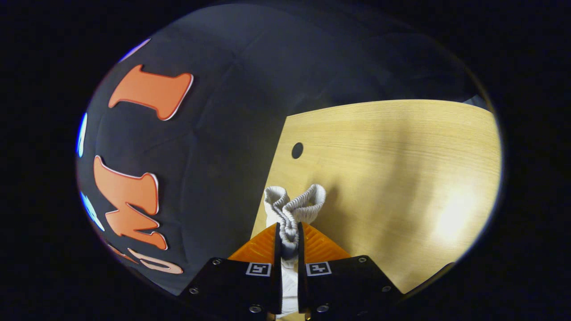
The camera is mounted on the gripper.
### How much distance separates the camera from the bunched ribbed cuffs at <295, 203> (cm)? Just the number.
15

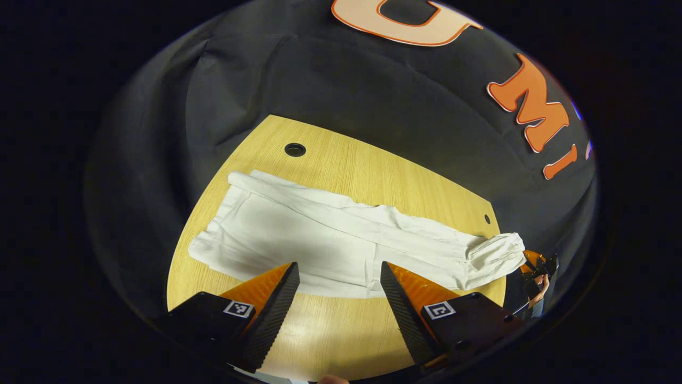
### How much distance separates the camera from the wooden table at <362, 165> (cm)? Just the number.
49

